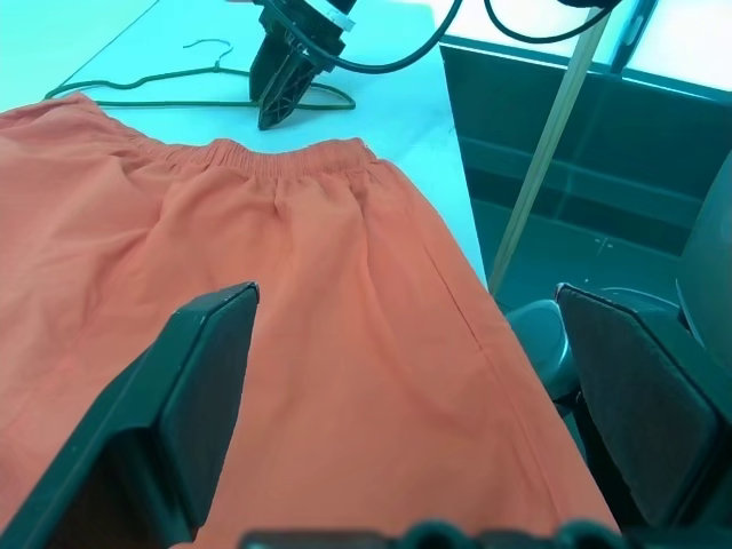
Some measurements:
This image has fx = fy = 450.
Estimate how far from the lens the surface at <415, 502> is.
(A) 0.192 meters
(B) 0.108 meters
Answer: (A) 0.192 meters
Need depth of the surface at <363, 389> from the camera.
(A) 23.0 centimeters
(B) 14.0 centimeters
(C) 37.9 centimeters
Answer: (A) 23.0 centimeters
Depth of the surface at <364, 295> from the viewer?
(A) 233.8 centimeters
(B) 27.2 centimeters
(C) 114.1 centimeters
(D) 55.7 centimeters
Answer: (B) 27.2 centimeters
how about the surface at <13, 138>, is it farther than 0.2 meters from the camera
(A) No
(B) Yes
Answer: (B) Yes
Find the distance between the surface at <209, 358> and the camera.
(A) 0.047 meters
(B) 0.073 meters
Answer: (B) 0.073 meters
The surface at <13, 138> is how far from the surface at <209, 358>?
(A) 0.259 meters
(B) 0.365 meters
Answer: (B) 0.365 meters
